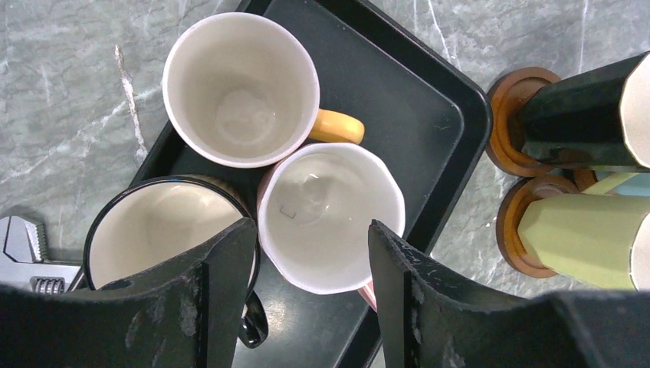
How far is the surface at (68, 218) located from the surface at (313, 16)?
about 9.9 inches
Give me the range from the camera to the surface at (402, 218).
about 7.4 inches
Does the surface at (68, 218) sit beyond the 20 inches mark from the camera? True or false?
false
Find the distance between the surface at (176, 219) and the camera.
about 10.1 inches
